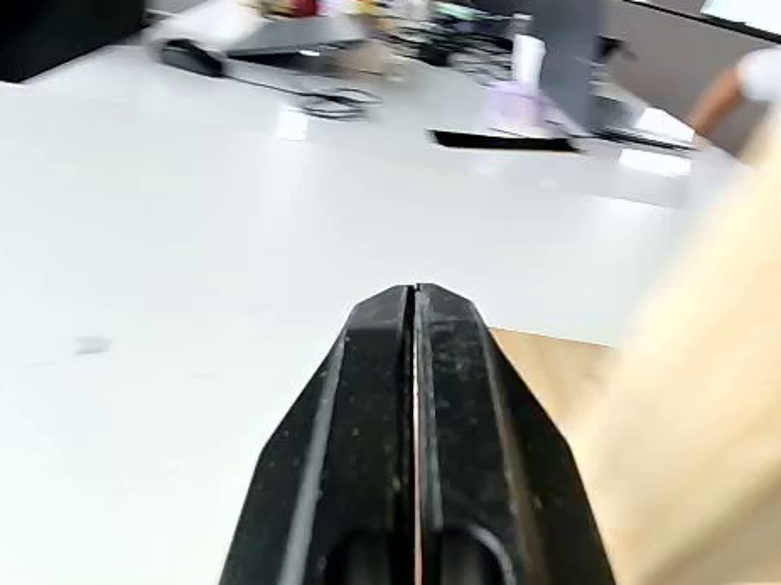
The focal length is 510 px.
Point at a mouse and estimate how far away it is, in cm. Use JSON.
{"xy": [186, 54], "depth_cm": 72.5}
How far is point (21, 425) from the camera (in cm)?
23.3
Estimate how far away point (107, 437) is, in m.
0.24
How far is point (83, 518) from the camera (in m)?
0.21
